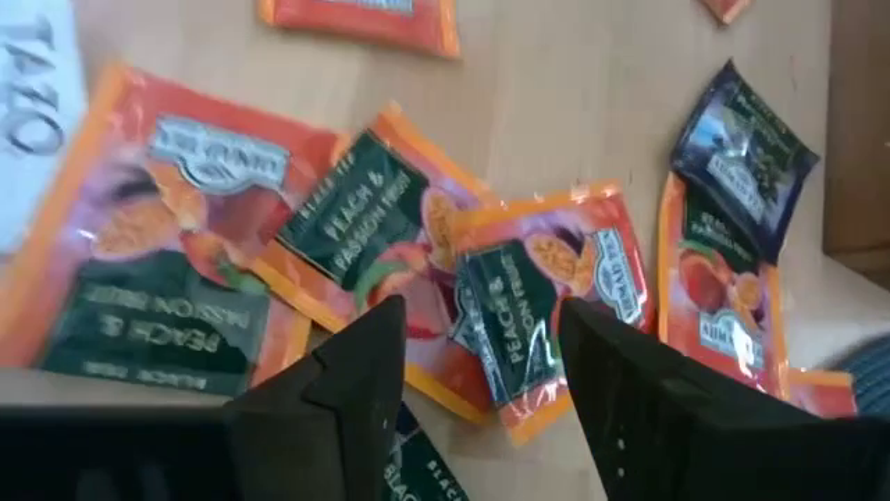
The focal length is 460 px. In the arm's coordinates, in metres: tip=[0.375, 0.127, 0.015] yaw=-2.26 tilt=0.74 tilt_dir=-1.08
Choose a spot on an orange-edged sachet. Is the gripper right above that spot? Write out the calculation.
Orange-edged sachet: pixel (134, 306)
Where the gripper would land: (460, 333)
Offset right in the image ≈ -0.079 m
Offset up in the image ≈ 0.002 m
Image right, in the arm's axes = (cos(yaw), sin(yaw)) = (cos(-2.26), sin(-2.26)) = (-0.636, -0.772)
Image up, in the arm's axes = (-sin(yaw), cos(yaw)) = (0.772, -0.636)
Move = offset right · image right + offset up · image up = -0.079 · (-0.636, -0.772) + 0.002 · (0.772, -0.636) = (0.052, 0.060) m
Target = tip + move = (0.375, 0.127) + (0.052, 0.060) = (0.427, 0.187) m
Distance to move = √(0.052² + 0.060²) = 0.079 m
Lined up (within 0.02 m)? 0.079 ≥ 0.02, so no
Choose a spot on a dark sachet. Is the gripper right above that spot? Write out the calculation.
Dark sachet: pixel (740, 157)
Where the gripper would land: (460, 333)
Offset right in the image ≈ 0.127 m
Offset up in the image ≈ 0.079 m
Image right, in the arm's axes = (cos(yaw), sin(yaw)) = (cos(-2.26), sin(-2.26)) = (-0.636, -0.772)
Image up, in the arm's axes = (-sin(yaw), cos(yaw)) = (0.772, -0.636)
Move = offset right · image right + offset up · image up = 0.127 · (-0.636, -0.772) + 0.079 · (0.772, -0.636) = (-0.020, -0.148) m
Target = tip + move = (0.375, 0.127) + (-0.020, -0.148) = (0.355, -0.021) m
Distance to move = √((-0.020)² + (-0.148)²) = 0.149 m
Lined up (within 0.02 m)? 0.149 ≥ 0.02, so no
